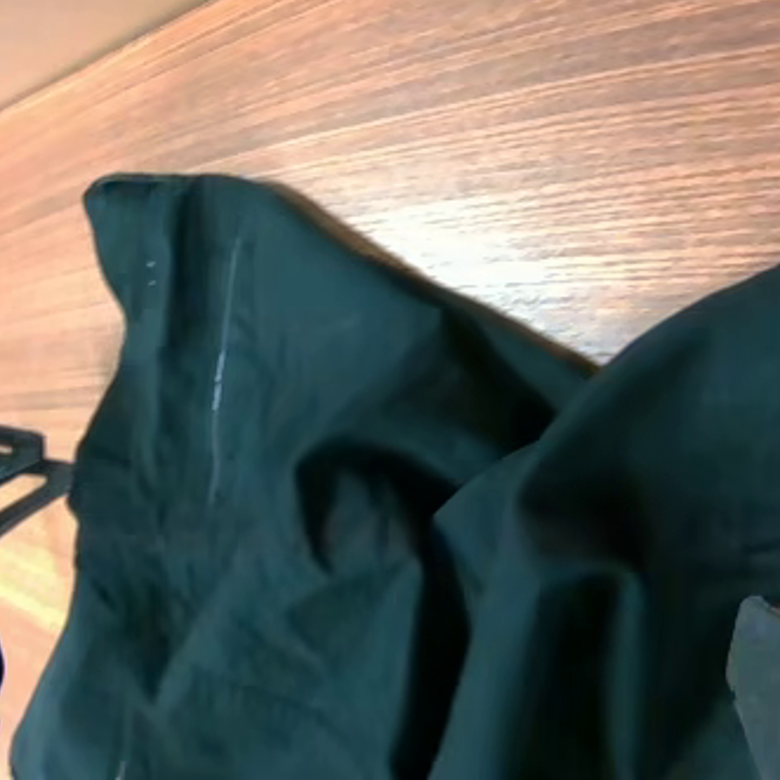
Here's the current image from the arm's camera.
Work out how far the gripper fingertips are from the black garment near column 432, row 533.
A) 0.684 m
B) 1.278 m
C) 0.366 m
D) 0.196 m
D
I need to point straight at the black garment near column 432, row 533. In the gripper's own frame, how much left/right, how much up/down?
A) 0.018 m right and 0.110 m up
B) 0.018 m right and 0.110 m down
B
